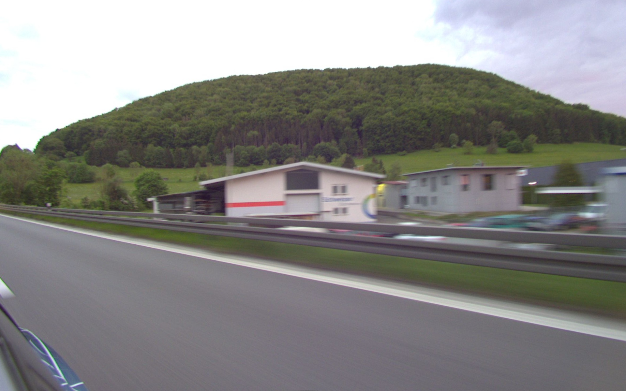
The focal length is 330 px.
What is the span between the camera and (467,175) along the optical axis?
50663mm

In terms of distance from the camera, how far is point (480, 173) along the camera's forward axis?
51.1 m

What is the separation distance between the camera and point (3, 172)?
260 ft

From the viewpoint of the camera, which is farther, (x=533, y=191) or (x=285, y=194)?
(x=533, y=191)

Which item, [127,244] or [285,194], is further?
[285,194]

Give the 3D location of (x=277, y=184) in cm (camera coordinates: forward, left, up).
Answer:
(4404, 414, 125)

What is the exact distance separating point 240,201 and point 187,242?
33175 mm

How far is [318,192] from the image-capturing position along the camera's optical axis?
44945mm

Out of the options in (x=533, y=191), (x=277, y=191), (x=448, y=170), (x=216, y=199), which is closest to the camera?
(x=277, y=191)

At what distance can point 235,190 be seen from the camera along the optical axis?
142ft

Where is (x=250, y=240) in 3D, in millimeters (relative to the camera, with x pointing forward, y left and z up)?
(9165, 1635, -1269)

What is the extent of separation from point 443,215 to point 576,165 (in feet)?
58.6

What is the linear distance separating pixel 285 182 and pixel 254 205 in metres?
5.13

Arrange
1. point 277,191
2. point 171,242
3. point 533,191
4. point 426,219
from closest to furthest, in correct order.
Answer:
1. point 171,242
2. point 277,191
3. point 426,219
4. point 533,191

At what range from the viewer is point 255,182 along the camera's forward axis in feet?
143

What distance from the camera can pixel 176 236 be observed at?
11376 millimetres

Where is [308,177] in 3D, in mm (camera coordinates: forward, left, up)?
(44883, -107, 2218)

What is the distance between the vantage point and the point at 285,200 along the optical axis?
44.7 metres

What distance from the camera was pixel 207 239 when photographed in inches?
400

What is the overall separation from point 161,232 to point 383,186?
7095cm

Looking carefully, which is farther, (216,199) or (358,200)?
(216,199)

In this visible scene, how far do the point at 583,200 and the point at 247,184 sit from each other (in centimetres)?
4400

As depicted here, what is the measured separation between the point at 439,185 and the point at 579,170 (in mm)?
18377
